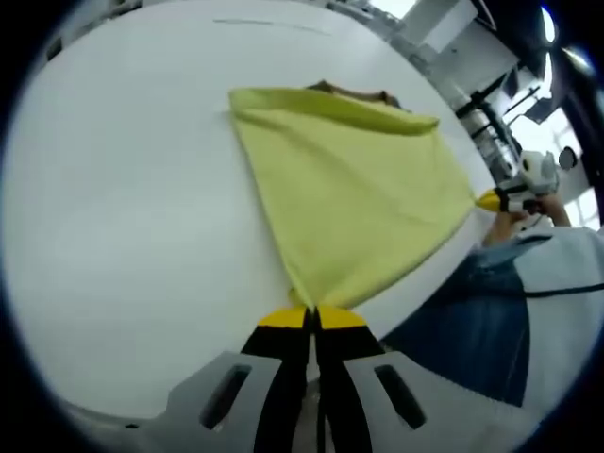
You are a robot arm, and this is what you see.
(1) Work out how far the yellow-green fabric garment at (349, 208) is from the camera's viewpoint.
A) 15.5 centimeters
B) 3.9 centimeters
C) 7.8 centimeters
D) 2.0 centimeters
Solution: A
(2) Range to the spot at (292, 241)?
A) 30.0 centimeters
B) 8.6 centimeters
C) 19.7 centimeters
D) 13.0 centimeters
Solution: D
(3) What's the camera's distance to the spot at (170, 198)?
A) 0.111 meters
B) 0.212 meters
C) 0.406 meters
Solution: A
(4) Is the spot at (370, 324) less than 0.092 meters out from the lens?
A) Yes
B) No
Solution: B
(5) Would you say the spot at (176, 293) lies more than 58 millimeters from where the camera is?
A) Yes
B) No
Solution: A
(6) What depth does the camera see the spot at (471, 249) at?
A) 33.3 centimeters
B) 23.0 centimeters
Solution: B
